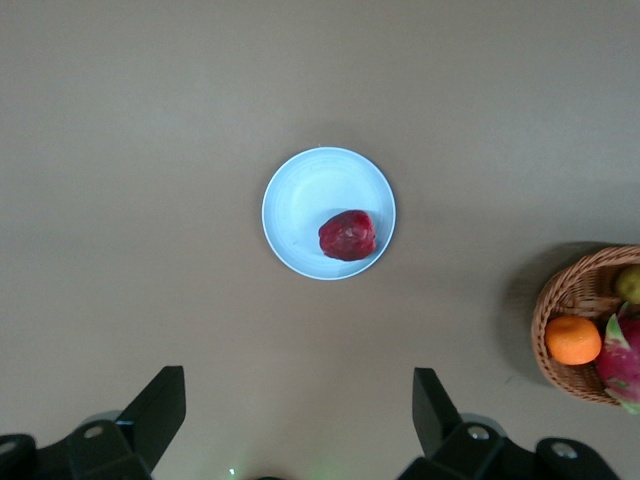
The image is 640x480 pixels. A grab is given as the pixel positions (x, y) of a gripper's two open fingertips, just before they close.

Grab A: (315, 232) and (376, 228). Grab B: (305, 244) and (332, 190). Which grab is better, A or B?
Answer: A

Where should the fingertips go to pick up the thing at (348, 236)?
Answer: [[316, 237], [377, 231]]

